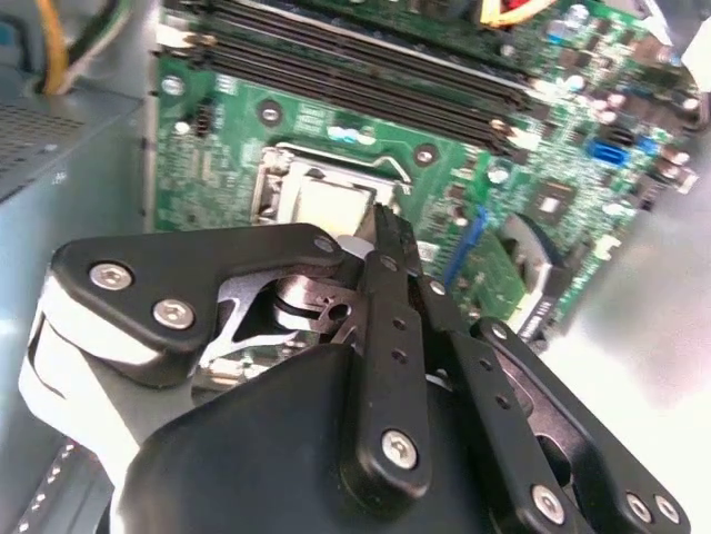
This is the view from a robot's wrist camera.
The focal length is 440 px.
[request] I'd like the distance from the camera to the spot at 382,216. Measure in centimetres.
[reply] 15.6 cm
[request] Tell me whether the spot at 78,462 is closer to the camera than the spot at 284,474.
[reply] No
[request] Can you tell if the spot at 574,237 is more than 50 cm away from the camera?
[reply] No
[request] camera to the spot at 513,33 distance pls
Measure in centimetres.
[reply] 16.5 cm
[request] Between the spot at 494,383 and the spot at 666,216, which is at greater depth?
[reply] The spot at 666,216
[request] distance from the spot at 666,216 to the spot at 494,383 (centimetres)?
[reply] 19.9 cm
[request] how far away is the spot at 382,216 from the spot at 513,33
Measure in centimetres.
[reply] 8.7 cm
